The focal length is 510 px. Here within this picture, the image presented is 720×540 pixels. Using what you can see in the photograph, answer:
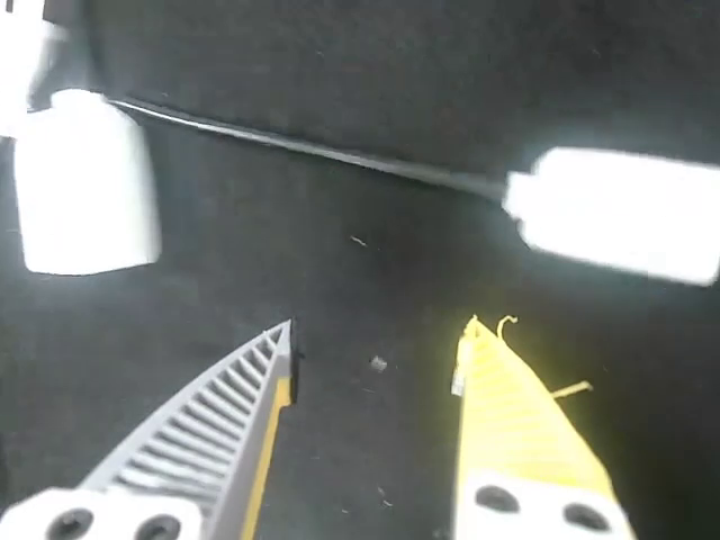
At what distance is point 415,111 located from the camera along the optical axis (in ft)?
0.550

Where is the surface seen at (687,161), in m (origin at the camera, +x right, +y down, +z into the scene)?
(0.106, -0.031, 0.160)

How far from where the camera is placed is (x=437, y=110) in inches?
6.58

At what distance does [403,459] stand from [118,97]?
15.4 cm

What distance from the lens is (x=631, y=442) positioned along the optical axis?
6.26 inches

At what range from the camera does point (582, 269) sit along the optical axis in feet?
0.531

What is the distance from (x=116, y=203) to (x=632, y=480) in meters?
0.179

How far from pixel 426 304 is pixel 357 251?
0.028 meters

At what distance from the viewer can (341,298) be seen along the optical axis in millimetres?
167

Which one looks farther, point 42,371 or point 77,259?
point 42,371

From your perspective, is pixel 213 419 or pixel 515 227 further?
pixel 515 227

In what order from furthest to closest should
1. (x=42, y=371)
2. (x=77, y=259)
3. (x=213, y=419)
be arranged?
(x=42, y=371) > (x=77, y=259) > (x=213, y=419)

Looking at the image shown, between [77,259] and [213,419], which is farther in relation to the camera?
[77,259]

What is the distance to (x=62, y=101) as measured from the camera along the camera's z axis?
0.570ft

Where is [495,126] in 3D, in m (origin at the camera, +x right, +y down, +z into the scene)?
(0.048, -0.044, 0.165)

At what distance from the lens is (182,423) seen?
91 millimetres

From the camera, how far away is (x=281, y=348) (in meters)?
0.115

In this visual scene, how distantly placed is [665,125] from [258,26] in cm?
13.5

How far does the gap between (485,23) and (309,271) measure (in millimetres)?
99

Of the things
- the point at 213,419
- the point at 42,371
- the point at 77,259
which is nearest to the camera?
the point at 213,419

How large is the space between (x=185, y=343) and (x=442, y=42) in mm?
130

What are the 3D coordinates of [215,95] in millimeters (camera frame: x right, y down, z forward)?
(-45, -56, 173)

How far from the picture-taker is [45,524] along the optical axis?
0.217ft
